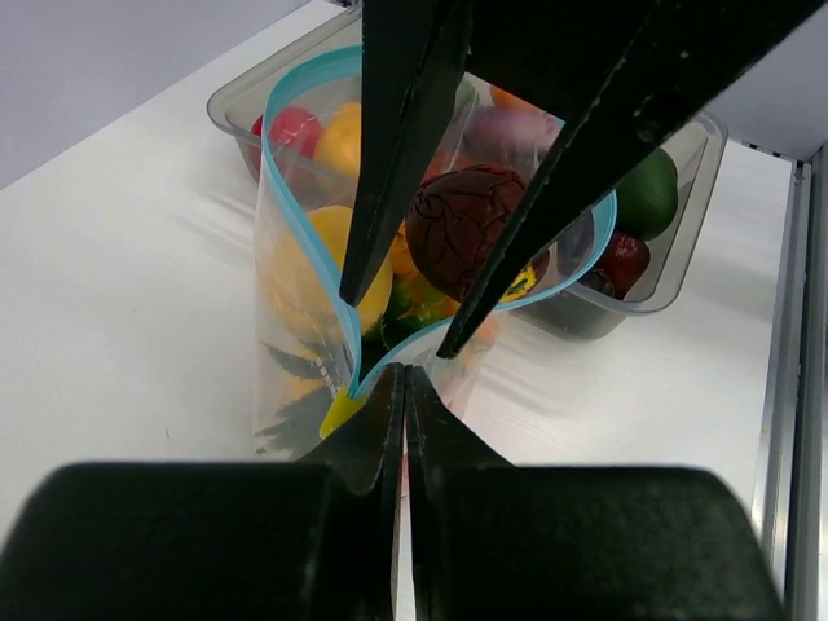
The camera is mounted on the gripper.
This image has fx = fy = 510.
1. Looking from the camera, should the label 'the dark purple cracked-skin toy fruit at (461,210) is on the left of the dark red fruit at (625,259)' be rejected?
no
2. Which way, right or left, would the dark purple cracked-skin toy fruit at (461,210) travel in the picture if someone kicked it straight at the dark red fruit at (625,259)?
right
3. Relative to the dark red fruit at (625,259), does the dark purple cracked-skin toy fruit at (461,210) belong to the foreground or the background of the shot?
the foreground
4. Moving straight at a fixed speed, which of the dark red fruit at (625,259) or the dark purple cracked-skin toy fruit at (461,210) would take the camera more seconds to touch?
the dark red fruit
